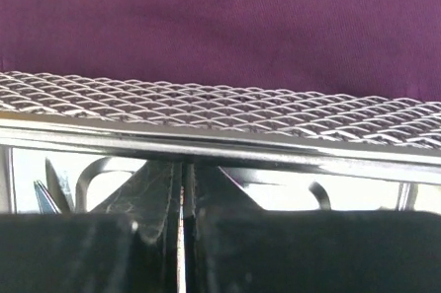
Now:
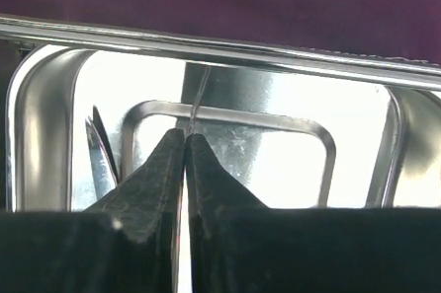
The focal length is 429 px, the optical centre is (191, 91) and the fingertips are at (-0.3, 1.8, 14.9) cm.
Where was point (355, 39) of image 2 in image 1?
[351, 76]
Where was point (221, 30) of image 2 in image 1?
[188, 69]
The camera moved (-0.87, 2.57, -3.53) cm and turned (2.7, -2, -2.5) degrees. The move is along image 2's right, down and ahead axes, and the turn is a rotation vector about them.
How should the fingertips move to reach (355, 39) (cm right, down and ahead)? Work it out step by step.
In image 1: (351, 76)
Lens distortion: small
Without the rotation = (351, 76) rotated by (-2.7, 2, 2.5) degrees = (368, 104)
Disparity in y = 104 - 39 = 65 px
Pixels from centre = 104 - 91 = 13 px
Depth = (focal length * move down - pixels from centre * move ahead) / disparity = (429 * 2.57 - 13 * (-3.53)) / 65 = (1102.53 - (-45.89)) / 65 = 1148.42 / 65 = 17.7 cm
Right of the camera = (x - centre x) * depth / focal length = (355 - 191) * 17.7 / 429 = 6.8 cm
Down from the camera = (y - centre y) * depth / focal length = (39 - 91) * 17.7 / 429 = -2.1 cm
Offset = (right, down, depth) - fingertips = (6.8, -2.1, 17.7) - (-0.3, 1.8, 14.9) = (7.1, -3.9, 2.8) cm
Between the fingers? no
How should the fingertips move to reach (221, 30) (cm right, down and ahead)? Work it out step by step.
In image 1: (188, 69)
Lens distortion: small
Without the rotation = (188, 69) rotated by (-2.7, 2, 2.5) degrees = (203, 89)
Disparity in y = 89 - 30 = 59 px
Pixels from centre = 89 - 91 = -2 px
Depth = (focal length * move down - pixels from centre * move ahead) / disparity = (429 * 2.57 - (-2) * (-3.53)) / 59 = (1102.53 - 7.06) / 59 = 1095.47 / 59 = 18.6 cm
Right of the camera = (x - centre x) * depth / focal length = (221 - 191) * 18.6 / 429 = 1.3 cm
Down from the camera = (y - centre y) * depth / focal length = (30 - 91) * 18.6 / 429 = -2.6 cm
Offset = (right, down, depth) - fingertips = (1.3, -2.6, 18.6) - (-0.3, 1.8, 14.9) = (1.6, -4.4, 3.7) cm
Between the fingers? no
